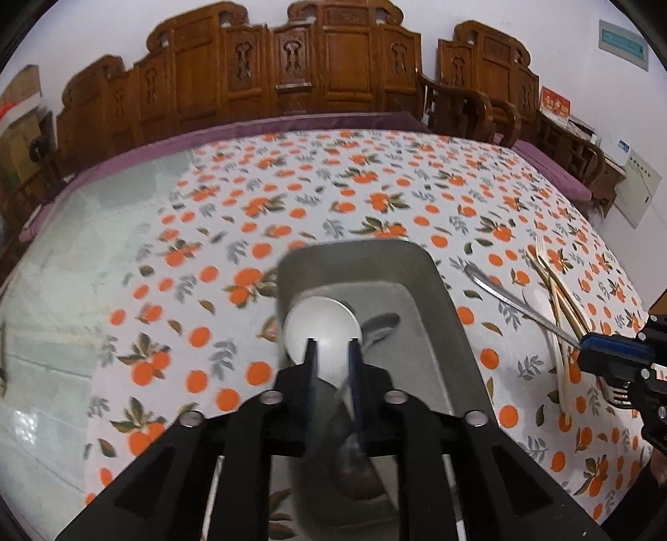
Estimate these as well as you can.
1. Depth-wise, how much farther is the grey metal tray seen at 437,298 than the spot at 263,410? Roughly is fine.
12 cm
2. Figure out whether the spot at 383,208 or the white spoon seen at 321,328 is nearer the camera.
The white spoon seen at 321,328
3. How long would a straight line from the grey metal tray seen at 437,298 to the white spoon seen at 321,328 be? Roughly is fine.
9 cm
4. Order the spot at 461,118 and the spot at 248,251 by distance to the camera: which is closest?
The spot at 248,251
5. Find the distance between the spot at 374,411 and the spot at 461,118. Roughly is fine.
97 cm
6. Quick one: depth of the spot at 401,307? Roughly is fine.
23 cm
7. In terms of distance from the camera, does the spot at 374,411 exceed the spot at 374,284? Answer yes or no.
No
